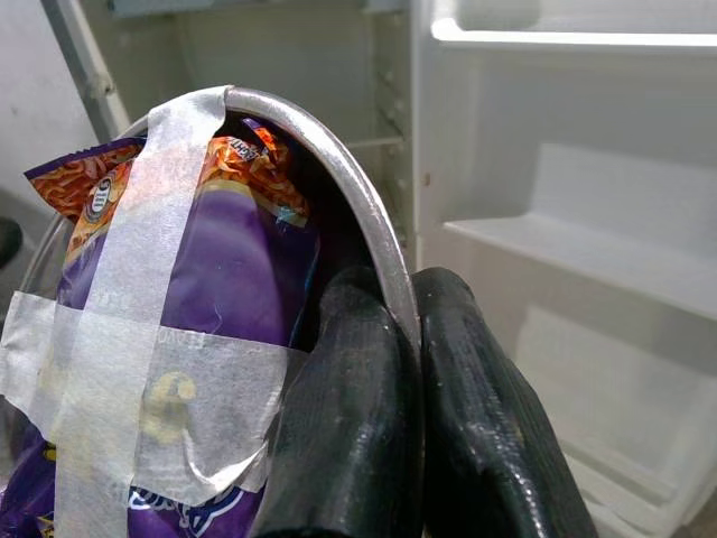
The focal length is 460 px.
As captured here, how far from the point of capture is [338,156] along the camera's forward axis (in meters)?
0.097

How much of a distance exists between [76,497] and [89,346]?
0.037 meters

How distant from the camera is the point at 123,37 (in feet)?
1.968

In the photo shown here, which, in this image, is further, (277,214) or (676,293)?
(676,293)

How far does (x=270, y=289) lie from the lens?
0.108m

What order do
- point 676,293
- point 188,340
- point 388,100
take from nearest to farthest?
point 188,340
point 676,293
point 388,100

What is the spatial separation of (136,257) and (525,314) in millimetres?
494

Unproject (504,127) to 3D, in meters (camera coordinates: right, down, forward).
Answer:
(0.161, -0.148, 0.485)

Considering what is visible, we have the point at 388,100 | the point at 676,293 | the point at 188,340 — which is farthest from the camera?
the point at 388,100

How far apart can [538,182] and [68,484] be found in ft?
1.633

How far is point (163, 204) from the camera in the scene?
0.360ft

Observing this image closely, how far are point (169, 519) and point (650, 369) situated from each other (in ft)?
1.716

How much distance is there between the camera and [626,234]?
1.475 feet

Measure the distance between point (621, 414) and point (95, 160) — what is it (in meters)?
0.598

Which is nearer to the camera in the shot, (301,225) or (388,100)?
(301,225)

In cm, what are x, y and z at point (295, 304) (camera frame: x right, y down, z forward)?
(-1.5, 1.0, 10.9)

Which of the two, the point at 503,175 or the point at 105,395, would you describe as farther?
the point at 503,175

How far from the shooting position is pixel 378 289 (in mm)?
85

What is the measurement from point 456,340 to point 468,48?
42.6cm

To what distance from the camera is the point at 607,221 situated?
462mm

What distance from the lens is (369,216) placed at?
90 millimetres

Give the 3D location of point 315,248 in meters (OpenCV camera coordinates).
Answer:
(-0.010, -0.004, 0.115)

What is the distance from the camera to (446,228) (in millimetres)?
533
